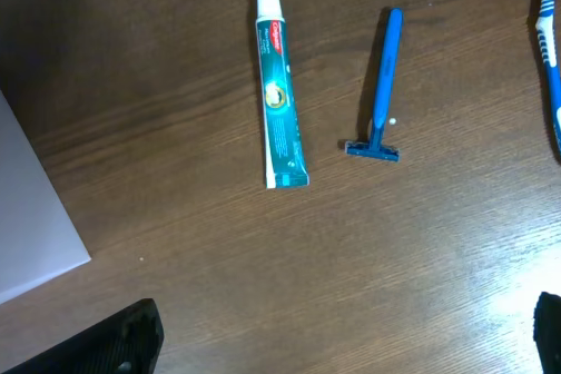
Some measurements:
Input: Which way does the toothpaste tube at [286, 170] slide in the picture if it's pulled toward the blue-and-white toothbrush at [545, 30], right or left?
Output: Right
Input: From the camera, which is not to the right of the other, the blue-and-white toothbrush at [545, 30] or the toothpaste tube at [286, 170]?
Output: The toothpaste tube
